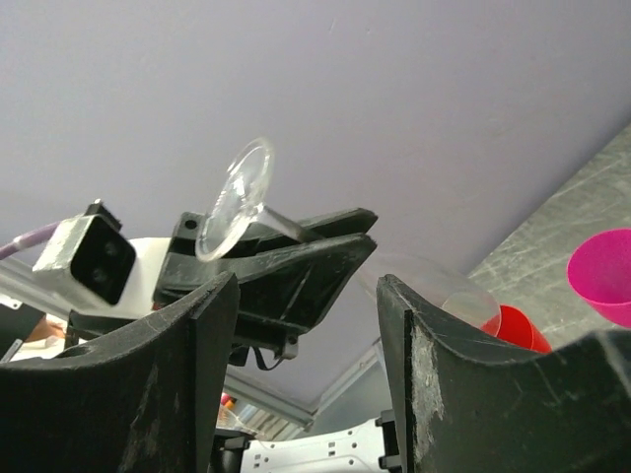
Relative to the camera, point (95, 234) sits at a depth of 212 millimeters.
distance from point (179, 60) to point (432, 320) is roughly 529 millimeters
distance from point (95, 234) to point (70, 193) is roughly 427 millimeters
Of point (184, 200) and point (179, 60), the one farther from the camera is point (184, 200).
From the lens, point (70, 193) is about 559 millimeters away.
The camera's distance to point (432, 320) comes out to 94 millimeters.
